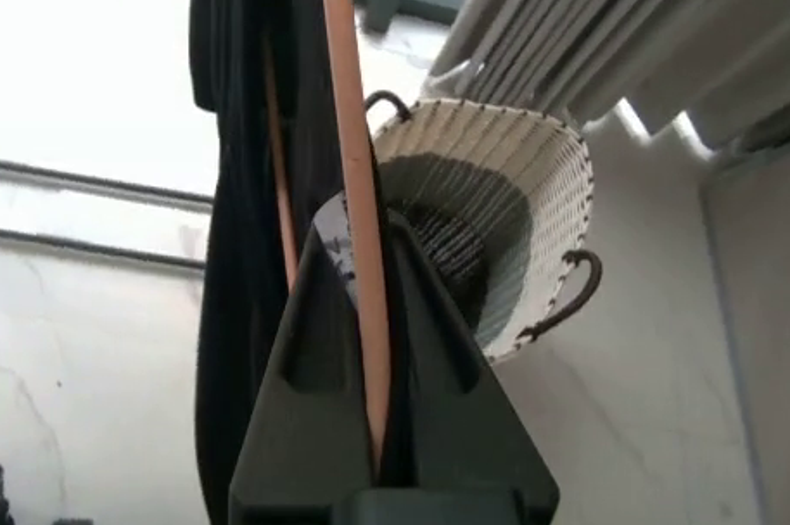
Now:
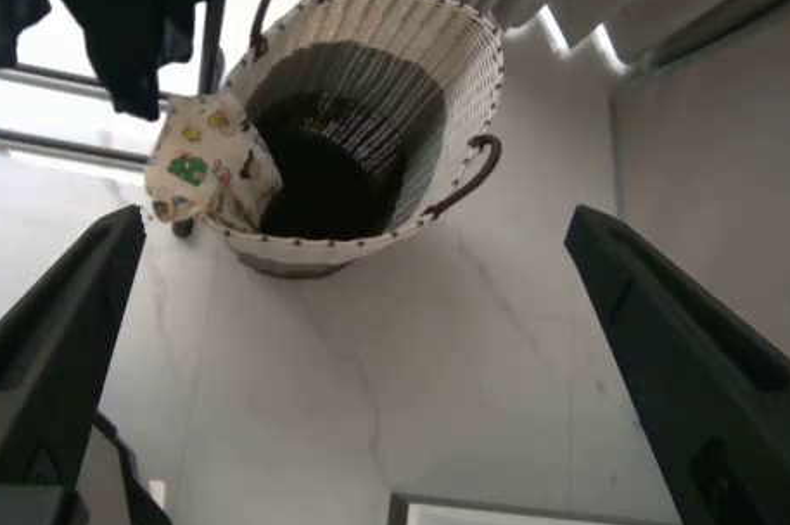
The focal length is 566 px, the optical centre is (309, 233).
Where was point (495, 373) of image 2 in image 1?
[599, 494]
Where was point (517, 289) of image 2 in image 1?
[616, 397]
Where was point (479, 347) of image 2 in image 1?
[579, 464]
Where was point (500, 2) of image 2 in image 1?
[576, 99]
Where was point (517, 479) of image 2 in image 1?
out of view
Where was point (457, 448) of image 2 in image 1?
out of view
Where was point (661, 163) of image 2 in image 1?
[767, 257]
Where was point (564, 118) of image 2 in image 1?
[652, 211]
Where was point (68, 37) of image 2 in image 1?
[156, 153]
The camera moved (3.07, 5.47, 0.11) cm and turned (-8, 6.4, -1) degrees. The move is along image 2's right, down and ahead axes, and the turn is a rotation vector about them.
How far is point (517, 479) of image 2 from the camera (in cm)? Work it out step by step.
In image 1: out of view, so can't triangulate
Depth ≈ 110.4 cm
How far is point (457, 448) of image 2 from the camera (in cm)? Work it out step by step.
In image 1: out of view, so can't triangulate
Depth ≈ 109.9 cm
